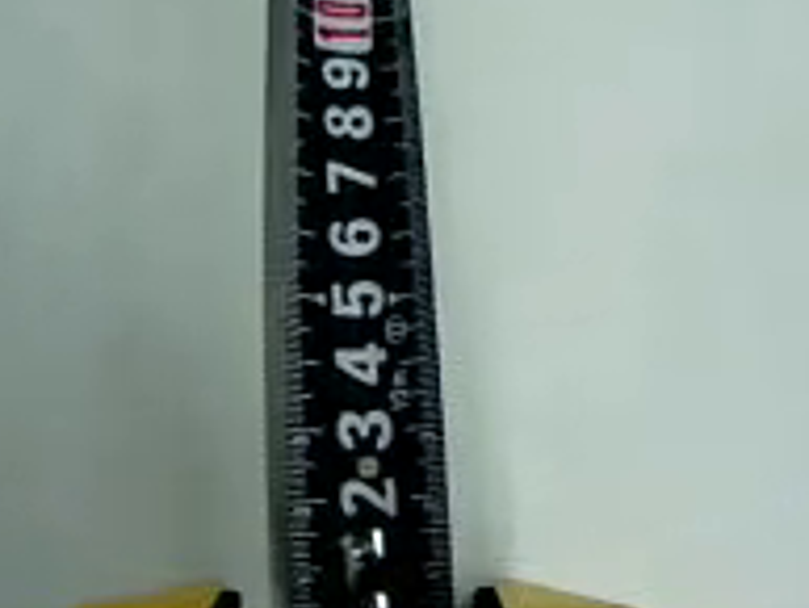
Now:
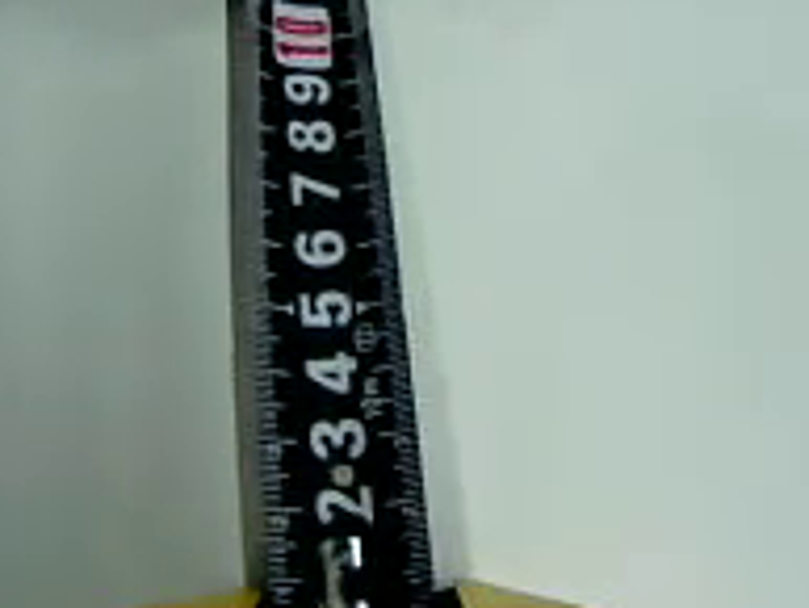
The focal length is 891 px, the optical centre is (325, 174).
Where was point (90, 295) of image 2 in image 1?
out of view
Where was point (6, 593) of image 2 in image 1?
[61, 143]
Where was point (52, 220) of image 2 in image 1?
out of view
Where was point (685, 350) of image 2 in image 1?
out of view
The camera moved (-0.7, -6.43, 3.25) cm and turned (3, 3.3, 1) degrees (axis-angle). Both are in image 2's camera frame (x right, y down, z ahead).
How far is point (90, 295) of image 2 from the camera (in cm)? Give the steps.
In image 1: out of view, so can't triangulate
Depth by eye ≈ 14.7 cm
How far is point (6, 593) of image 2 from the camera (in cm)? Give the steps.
In image 1: (61, 143)
Lens distortion: too large to triangulate
Depth by eye ≈ 12.6 cm
